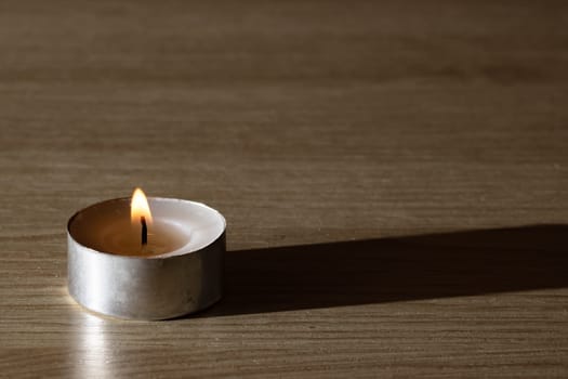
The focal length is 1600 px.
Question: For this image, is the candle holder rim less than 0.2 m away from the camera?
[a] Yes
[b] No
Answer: [b] No

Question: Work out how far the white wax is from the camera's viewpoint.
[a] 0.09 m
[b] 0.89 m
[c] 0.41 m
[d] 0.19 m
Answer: [c] 0.41 m

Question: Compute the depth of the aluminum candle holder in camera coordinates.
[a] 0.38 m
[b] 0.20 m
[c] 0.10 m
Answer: [a] 0.38 m

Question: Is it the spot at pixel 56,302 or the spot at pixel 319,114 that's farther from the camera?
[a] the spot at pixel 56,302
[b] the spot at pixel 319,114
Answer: [b] the spot at pixel 319,114

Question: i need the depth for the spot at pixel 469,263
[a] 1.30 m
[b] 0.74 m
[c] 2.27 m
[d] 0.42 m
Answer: [d] 0.42 m

